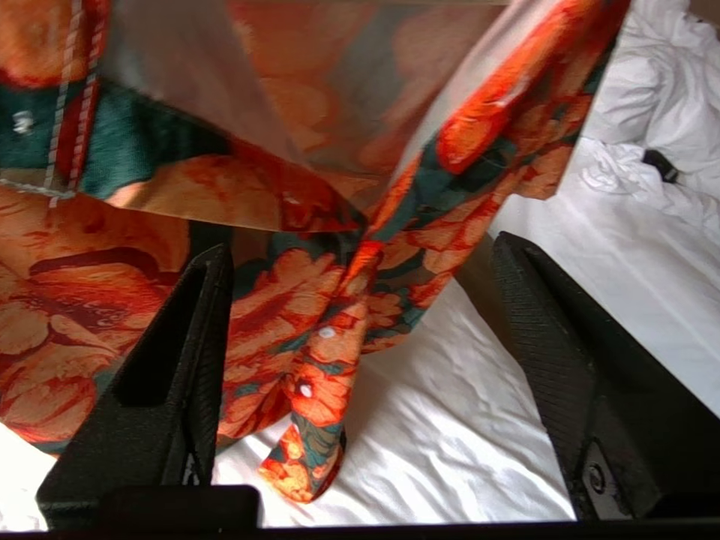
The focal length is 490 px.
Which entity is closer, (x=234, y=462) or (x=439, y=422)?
(x=234, y=462)

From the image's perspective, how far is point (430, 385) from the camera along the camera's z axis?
2.333 ft

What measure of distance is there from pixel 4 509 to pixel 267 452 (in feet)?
0.948

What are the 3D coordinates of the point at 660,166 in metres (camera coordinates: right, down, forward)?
(0.726, -0.251, 1.237)

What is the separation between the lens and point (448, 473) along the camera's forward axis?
64.1 cm

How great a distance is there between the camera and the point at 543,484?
668 millimetres

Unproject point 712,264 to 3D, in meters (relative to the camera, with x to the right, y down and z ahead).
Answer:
(0.774, -0.012, 1.128)

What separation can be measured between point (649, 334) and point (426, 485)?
754 millimetres

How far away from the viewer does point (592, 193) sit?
120.3 cm

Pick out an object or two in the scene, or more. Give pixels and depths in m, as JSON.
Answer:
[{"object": "white sheet", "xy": [454, 419], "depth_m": 0.687}]

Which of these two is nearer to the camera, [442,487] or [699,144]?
[442,487]

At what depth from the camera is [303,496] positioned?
0.550 metres

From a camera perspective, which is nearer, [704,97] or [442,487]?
[442,487]

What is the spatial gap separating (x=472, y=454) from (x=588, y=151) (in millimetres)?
903

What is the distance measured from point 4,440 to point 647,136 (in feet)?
4.785

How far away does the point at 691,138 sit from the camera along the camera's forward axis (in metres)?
1.247

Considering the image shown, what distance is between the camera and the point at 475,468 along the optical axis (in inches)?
25.74

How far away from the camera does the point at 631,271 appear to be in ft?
3.688
